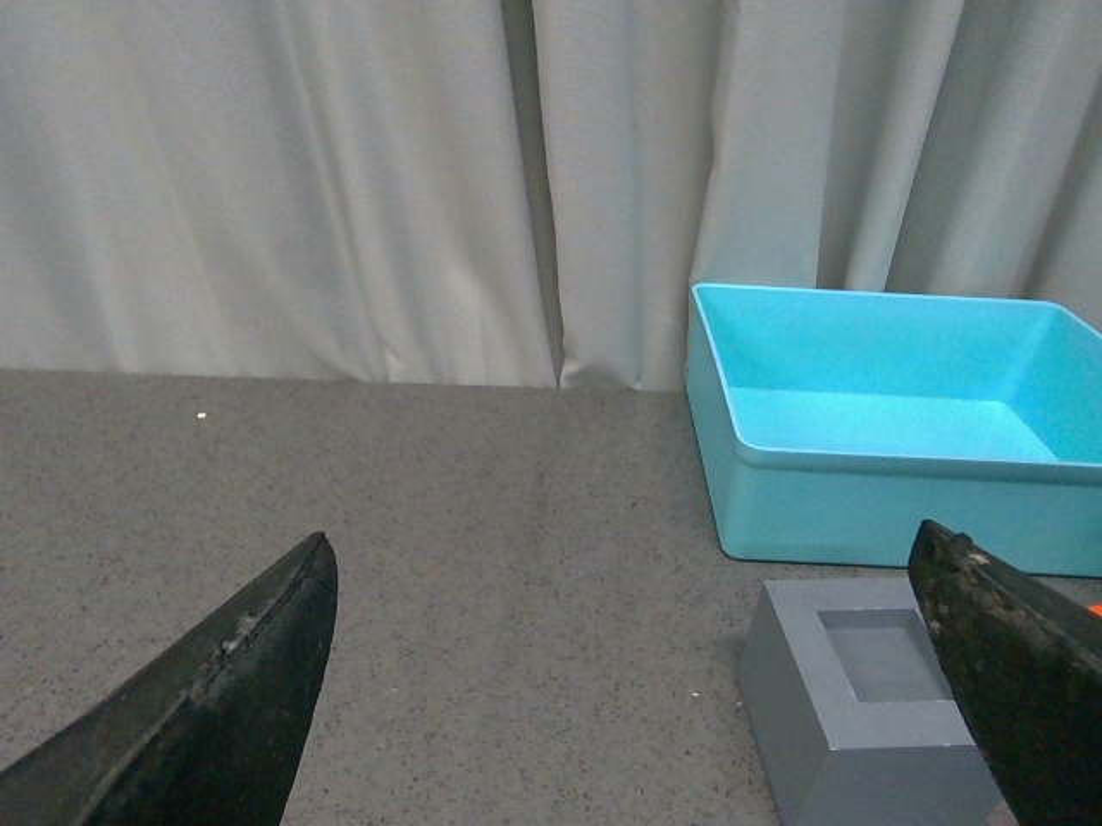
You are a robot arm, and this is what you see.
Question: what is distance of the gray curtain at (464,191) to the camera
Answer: 0.556 m.

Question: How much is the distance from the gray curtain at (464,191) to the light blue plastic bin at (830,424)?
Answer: 0.374 m.

